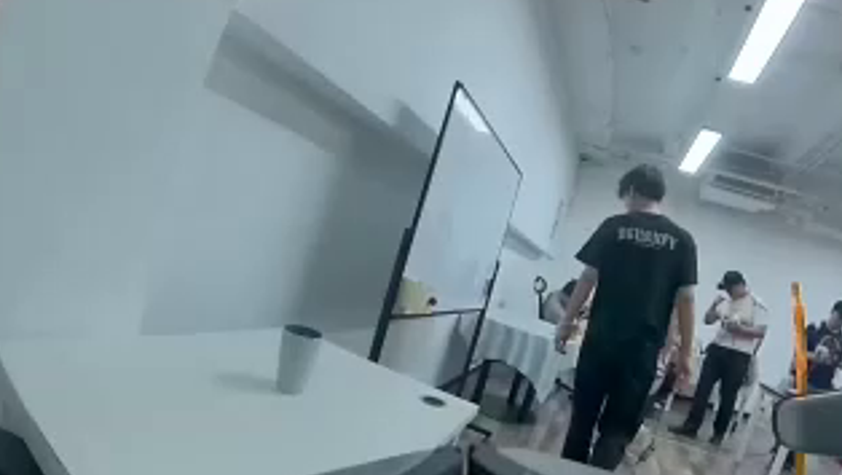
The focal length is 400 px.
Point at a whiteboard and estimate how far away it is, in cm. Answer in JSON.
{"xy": [462, 216], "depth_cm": 175.1}
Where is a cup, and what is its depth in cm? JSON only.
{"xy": [301, 344], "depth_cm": 70.9}
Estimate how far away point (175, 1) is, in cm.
58.6
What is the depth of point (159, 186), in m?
0.677
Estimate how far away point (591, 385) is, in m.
1.658
